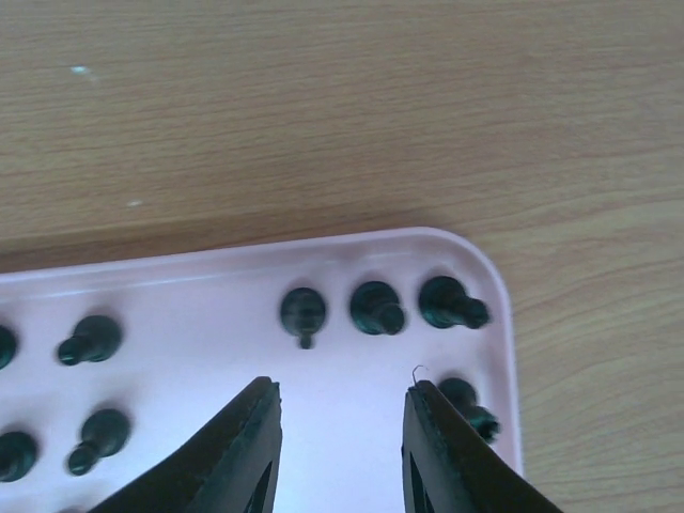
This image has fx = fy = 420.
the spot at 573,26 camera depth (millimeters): 164
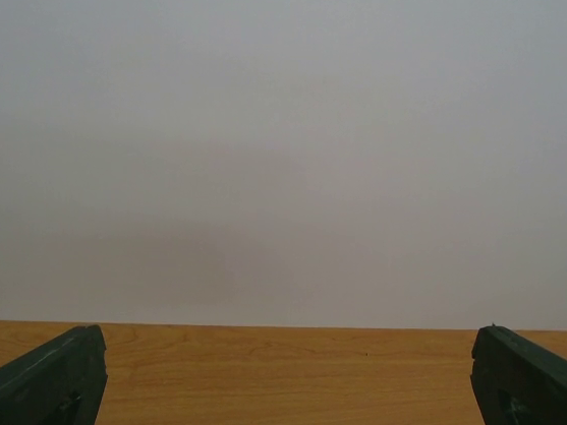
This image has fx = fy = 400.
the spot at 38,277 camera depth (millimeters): 452
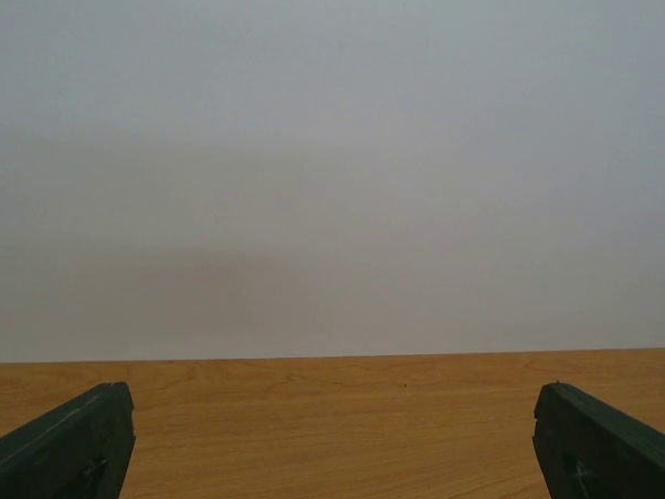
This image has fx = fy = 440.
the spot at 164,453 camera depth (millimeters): 388
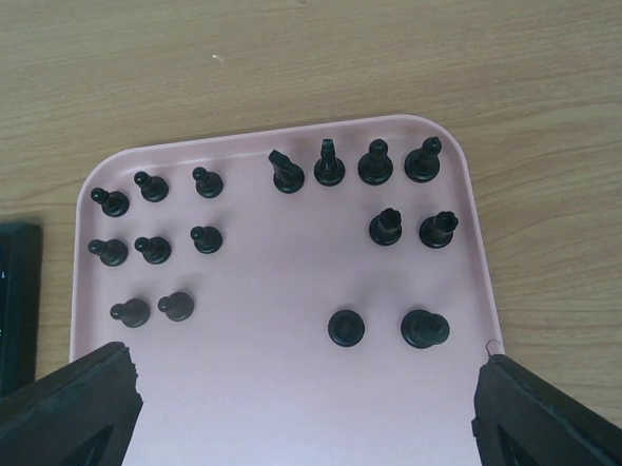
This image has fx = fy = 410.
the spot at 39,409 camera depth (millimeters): 65
